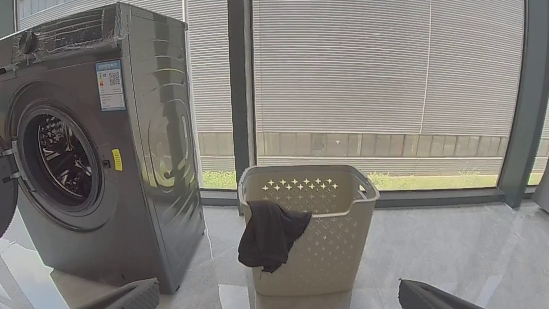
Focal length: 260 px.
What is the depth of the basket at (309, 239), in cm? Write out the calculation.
Real span: about 42.2 cm
Edges: (307, 165), (311, 294)
Span in the image = sqrt((311 - 307)^2 + (294 - 165)^2) = 129 px
Depth = focal length * real span / span in the image = 260 * 42.2 / 129 = 85.1 cm
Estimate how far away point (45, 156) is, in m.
0.693
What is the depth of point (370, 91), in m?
1.143
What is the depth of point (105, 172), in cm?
59.7
